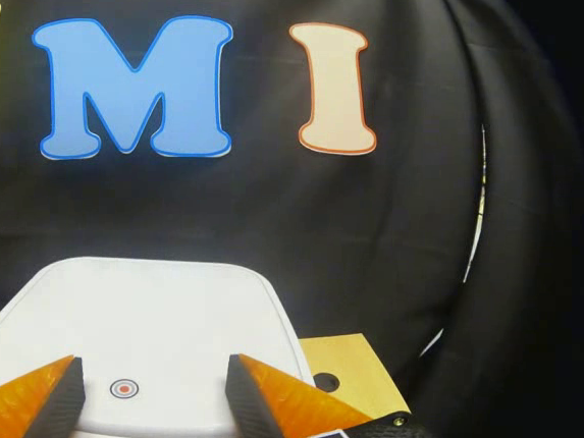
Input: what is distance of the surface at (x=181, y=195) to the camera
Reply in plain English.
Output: Looks like 52.3 centimeters.
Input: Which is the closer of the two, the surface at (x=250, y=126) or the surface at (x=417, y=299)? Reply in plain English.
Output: The surface at (x=250, y=126) is closest.
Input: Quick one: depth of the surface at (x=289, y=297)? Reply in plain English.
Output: 66.3 centimeters, roughly.
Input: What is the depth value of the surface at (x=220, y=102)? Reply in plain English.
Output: That's 50.5 centimeters.
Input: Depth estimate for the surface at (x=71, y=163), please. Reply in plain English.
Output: Estimated at 43.3 centimeters.
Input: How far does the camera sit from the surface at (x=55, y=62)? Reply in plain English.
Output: The camera is 37.1 centimeters from the surface at (x=55, y=62).
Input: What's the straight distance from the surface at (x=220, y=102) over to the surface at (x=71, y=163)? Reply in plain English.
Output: Just about 27.6 centimeters.
